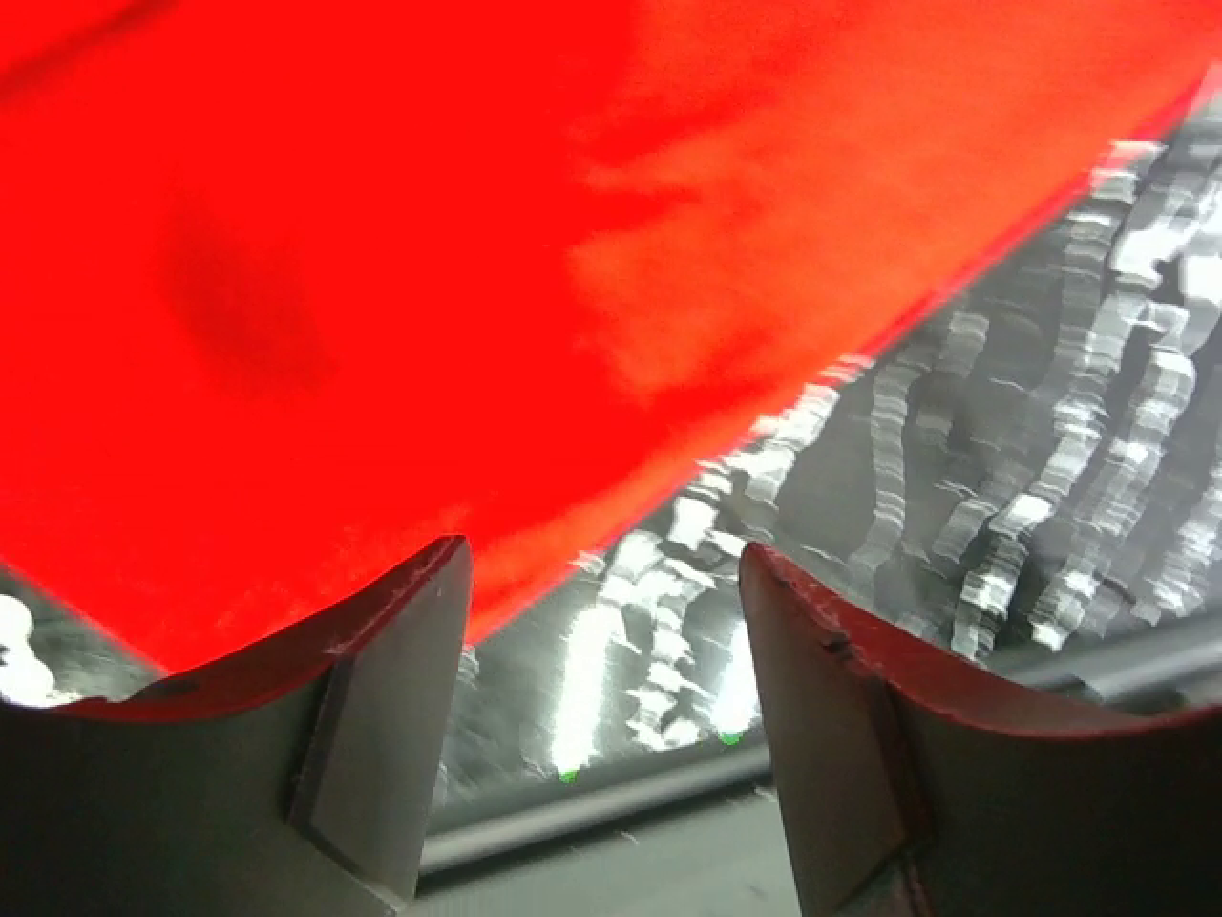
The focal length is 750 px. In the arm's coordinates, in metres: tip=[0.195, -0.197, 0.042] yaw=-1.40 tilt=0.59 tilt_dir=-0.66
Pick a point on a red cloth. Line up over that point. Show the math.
Red cloth: pixel (371, 277)
Going straight down, the gripper lands at: (531, 474)
Offset right in the image ≈ -0.032 m
Offset up in the image ≈ 0.050 m
Image right, in the arm's axes = (cos(yaw), sin(yaw)) = (cos(-1.40), sin(-1.40)) = (0.170, -0.985)
Image up, in the arm's axes = (-sin(yaw), cos(yaw)) = (0.985, 0.170)
Move = offset right * image right + offset up * image up = -0.032 * (0.170, -0.985) + 0.050 * (0.985, 0.170) = (0.044, 0.040) m
New position = tip + move = (0.195, -0.197) + (0.044, 0.040) = (0.239, -0.157) m
Length of the move = sqrt(0.044^2 + 0.040^2) = 0.059 m
Lined up before the move (within 0.02 m)? 0.059 >= 0.02, so no
